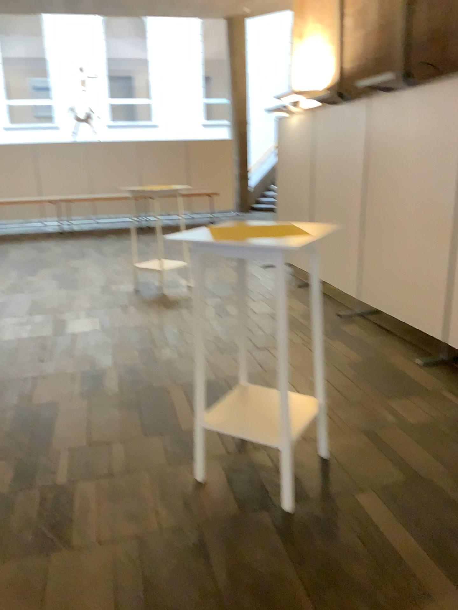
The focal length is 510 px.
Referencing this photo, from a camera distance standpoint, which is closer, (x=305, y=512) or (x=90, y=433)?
(x=305, y=512)

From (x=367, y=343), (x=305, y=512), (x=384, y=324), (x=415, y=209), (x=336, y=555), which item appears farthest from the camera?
(x=384, y=324)

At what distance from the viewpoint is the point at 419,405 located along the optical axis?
311 cm

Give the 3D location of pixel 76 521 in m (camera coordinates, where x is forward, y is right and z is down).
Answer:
(2.19, -0.66, 0.94)

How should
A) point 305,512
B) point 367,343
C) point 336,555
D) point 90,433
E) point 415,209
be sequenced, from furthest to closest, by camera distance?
point 367,343
point 415,209
point 90,433
point 305,512
point 336,555

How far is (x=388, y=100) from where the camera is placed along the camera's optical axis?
13.4 ft

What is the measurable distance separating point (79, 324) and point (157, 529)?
3.00 metres

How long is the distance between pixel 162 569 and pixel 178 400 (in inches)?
54.8

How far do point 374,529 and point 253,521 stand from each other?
1.65 feet

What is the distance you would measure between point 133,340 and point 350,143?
2683 millimetres

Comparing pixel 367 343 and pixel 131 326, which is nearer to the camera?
pixel 367 343

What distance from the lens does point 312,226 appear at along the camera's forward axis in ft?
7.14

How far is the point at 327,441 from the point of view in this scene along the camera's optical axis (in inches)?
101

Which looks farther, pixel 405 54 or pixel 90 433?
pixel 405 54

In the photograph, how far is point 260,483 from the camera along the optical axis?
7.89ft

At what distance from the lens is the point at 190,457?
8.66 ft

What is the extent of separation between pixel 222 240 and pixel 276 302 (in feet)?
1.16

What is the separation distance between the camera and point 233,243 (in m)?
2.07

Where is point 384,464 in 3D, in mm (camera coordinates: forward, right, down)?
(2520, 765, 803)

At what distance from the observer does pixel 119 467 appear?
2.57 metres

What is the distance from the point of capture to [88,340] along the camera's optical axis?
4391 millimetres

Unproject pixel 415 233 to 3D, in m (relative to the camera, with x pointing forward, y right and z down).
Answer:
(3.90, 1.42, -0.54)

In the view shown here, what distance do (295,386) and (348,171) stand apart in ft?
8.19
